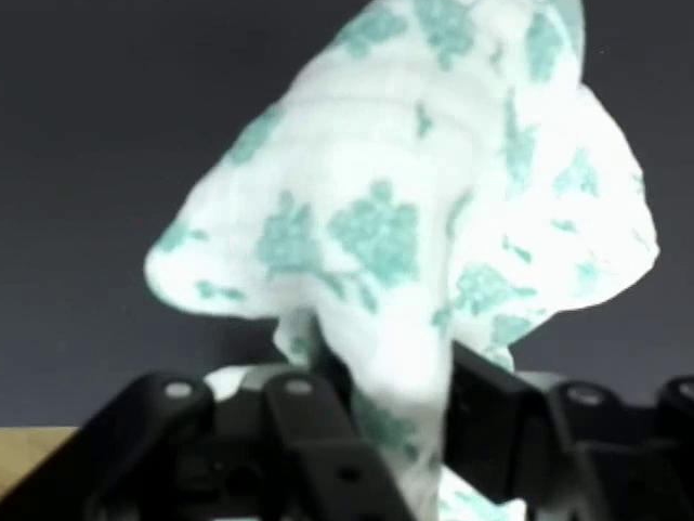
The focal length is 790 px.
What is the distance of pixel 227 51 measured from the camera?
36.4 centimetres

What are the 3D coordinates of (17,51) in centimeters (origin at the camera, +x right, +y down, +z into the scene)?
(-15.0, -9.6, 34.6)

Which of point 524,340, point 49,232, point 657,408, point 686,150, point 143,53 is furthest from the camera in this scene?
point 524,340

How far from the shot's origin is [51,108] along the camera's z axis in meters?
0.365

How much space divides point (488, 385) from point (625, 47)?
0.311 metres

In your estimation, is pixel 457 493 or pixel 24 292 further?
pixel 24 292

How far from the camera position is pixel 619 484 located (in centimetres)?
10.1

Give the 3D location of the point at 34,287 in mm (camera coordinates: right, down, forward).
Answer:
(-175, 15, 426)

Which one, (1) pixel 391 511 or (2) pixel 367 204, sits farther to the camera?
(2) pixel 367 204

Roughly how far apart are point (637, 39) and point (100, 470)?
1.196 feet

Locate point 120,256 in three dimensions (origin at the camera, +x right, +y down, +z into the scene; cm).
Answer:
(-12.4, -0.2, 42.3)

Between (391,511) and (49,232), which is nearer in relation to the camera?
(391,511)

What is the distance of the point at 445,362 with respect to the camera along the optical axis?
139 mm

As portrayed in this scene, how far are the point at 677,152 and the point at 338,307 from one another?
0.351 meters

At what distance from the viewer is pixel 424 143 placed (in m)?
0.144

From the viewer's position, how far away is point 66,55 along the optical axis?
13.85 inches

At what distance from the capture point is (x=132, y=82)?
365 millimetres

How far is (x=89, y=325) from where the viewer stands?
1.471 ft

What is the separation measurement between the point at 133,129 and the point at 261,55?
0.072 meters

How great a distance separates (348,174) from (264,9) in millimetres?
239

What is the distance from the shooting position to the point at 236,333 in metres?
0.467

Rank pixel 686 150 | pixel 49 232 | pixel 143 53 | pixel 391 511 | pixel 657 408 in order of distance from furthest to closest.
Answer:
1. pixel 686 150
2. pixel 49 232
3. pixel 143 53
4. pixel 657 408
5. pixel 391 511
